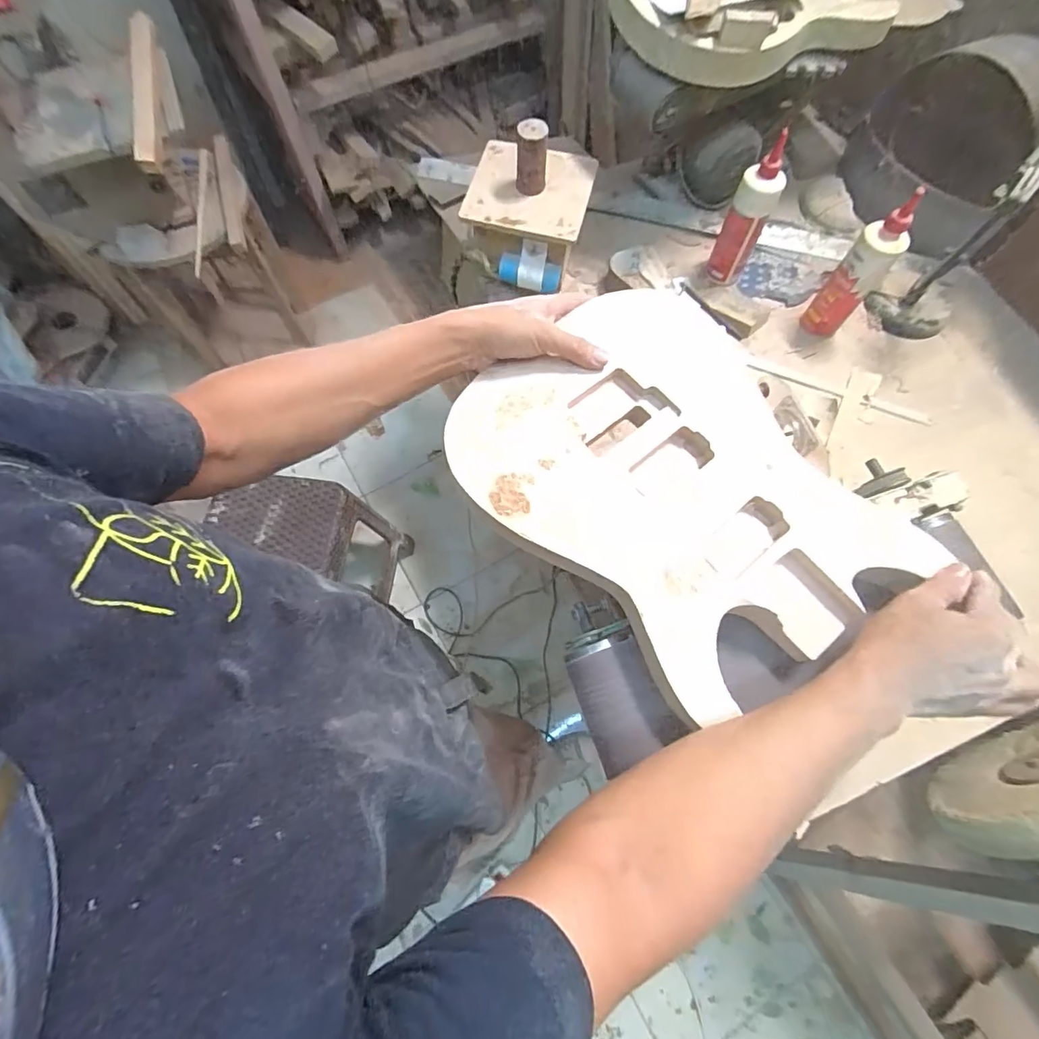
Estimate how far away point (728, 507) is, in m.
0.41
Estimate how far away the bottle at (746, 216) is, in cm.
84.2
